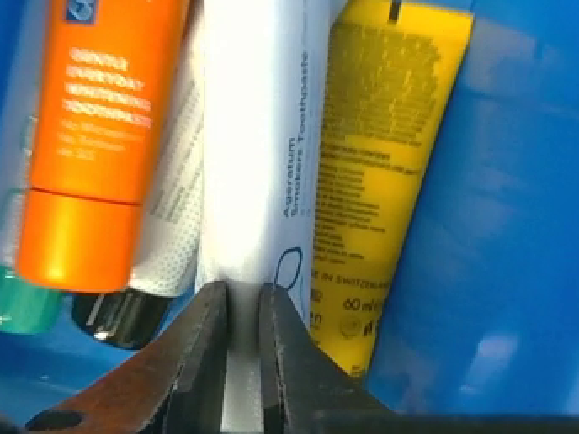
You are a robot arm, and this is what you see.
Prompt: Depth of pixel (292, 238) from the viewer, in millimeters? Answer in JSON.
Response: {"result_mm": 155}

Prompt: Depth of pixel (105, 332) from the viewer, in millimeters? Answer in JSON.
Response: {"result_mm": 187}

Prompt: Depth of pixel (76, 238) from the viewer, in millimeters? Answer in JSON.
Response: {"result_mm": 152}

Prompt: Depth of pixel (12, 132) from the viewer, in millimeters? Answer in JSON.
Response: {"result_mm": 172}

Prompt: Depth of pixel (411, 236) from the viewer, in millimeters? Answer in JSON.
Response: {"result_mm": 203}

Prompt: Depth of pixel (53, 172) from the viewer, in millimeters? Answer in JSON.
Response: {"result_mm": 151}

